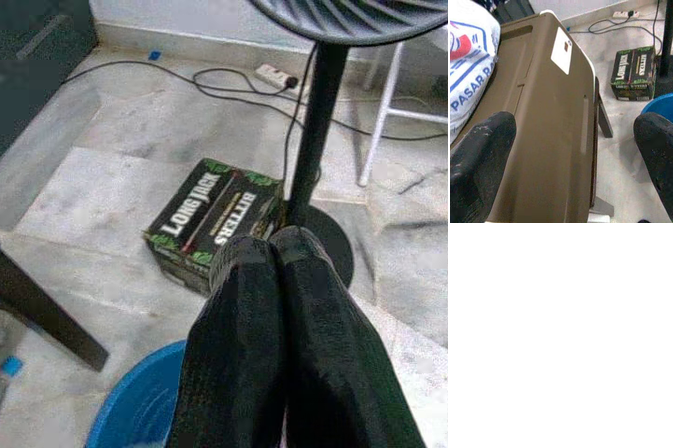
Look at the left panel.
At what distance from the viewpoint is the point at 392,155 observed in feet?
3.15

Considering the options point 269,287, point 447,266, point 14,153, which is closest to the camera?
point 269,287

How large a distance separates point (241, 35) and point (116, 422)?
1.04 m

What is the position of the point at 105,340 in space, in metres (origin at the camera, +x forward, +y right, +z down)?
(0.733, -0.226, 0.222)

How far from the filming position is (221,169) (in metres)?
0.77

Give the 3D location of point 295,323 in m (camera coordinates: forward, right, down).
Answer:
(0.063, 0.012, 0.016)

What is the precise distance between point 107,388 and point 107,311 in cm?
14.5

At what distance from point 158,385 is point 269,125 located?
0.74 metres

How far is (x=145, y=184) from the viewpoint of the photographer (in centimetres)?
92.7

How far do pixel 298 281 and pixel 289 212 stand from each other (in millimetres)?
627

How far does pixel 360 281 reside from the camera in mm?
785

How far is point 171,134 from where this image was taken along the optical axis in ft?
3.33

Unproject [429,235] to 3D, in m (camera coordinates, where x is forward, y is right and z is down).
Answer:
(0.840, 0.462, 0.027)

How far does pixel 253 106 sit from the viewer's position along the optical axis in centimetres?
107.1

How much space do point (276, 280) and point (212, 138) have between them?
0.97 meters

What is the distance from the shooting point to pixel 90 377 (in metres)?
0.69

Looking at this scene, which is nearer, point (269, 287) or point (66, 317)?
point (269, 287)

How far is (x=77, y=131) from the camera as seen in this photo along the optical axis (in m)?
1.03

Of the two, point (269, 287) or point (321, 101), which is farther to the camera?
point (321, 101)

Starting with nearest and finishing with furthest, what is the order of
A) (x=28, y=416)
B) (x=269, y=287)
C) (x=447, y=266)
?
1. (x=269, y=287)
2. (x=28, y=416)
3. (x=447, y=266)

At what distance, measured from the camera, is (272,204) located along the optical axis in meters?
0.71

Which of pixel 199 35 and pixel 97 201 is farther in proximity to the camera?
pixel 199 35

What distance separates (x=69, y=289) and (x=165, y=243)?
0.26 metres
